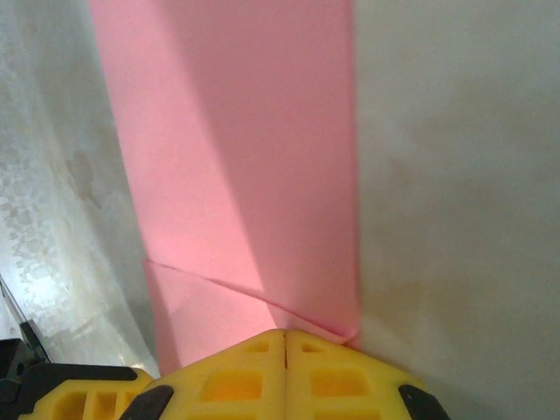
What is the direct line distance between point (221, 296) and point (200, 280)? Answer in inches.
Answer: 0.4 in
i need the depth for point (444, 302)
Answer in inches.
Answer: 2.4 in
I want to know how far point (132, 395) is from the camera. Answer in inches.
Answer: 5.6 in
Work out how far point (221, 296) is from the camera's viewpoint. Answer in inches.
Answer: 4.3 in
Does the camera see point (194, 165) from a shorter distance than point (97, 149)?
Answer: yes
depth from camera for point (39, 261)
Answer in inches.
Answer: 12.9 in
